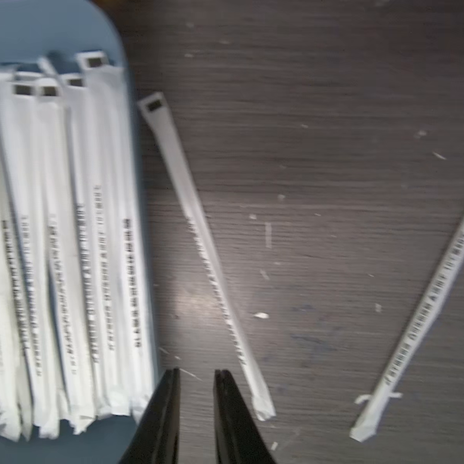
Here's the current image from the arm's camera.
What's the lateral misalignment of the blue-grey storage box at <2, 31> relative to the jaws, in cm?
Left by 10.1 centimetres.
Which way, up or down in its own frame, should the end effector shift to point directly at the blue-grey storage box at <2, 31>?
Up.
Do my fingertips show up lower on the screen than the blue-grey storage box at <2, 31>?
Yes.
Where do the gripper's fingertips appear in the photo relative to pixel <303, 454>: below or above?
Above.
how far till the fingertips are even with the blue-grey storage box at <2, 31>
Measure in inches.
Approximately 3.6 inches.
